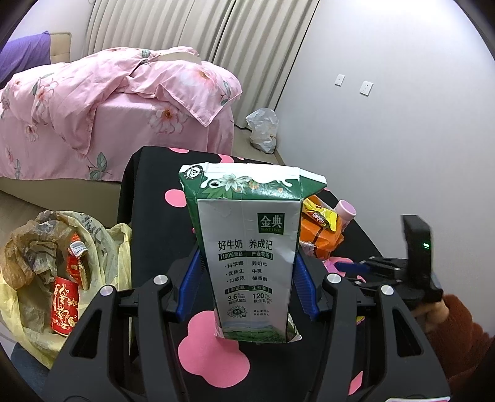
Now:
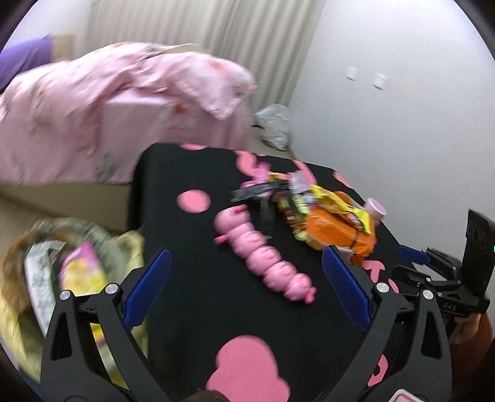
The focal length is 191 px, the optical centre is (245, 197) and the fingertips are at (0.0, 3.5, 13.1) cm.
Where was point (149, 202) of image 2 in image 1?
[138, 198]
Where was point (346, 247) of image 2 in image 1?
[308, 242]
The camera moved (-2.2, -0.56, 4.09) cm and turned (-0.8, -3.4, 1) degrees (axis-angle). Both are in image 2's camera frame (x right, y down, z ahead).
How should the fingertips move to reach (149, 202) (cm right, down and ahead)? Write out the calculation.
Match in image 1: (138, 198)
Lens distortion: too large to triangulate
Depth ≈ 23.0 cm
Right of the camera ≈ -12.7 cm
Down from the camera ≈ 0.7 cm
Offset = (right, down, depth) - fingertips = (-12.7, 0.7, 23.0) - (0.0, 3.5, 13.1) = (-12.7, -2.8, 9.9) cm
Between the fingers? no
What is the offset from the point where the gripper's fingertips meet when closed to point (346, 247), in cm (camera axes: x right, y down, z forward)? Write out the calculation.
Match in image 1: (308, 242)
Lens distortion: too large to triangulate
Depth ≈ 23.1 cm
Right of the camera ≈ 14.0 cm
Down from the camera ≈ 7.0 cm
Offset = (right, down, depth) - fingertips = (14.0, 7.0, 23.1) - (0.0, 3.5, 13.1) = (14.0, 3.5, 10.0) cm
Between the fingers? no
